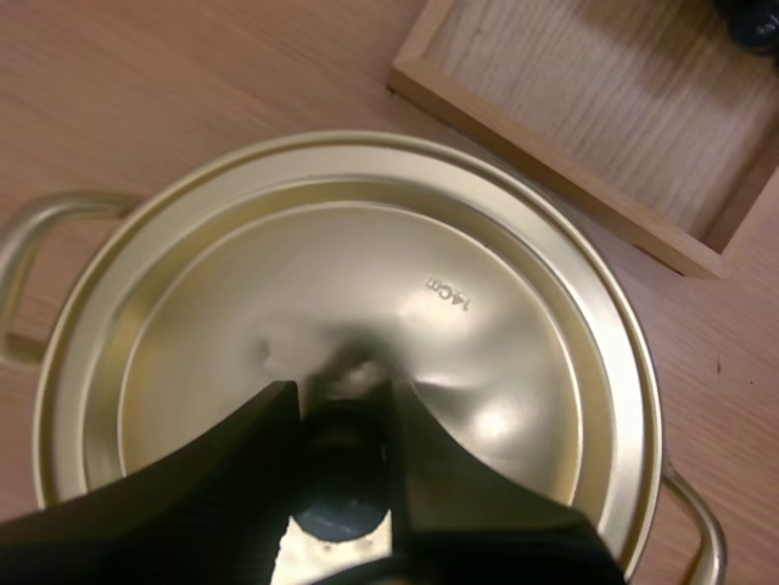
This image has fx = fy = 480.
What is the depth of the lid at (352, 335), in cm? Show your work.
Physical size ≈ 17.2 cm
Edge pixels: (68, 300), (651, 372)
Size in the image = sqrt((651 - 68)^2 + (372 - 300)^2) = 587 px
Depth = focal length * physical size / size in the image = 480 * 17.2 / 587 = 14.1 cm
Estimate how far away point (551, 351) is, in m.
0.14
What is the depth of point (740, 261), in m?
0.21
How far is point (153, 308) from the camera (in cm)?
14.2
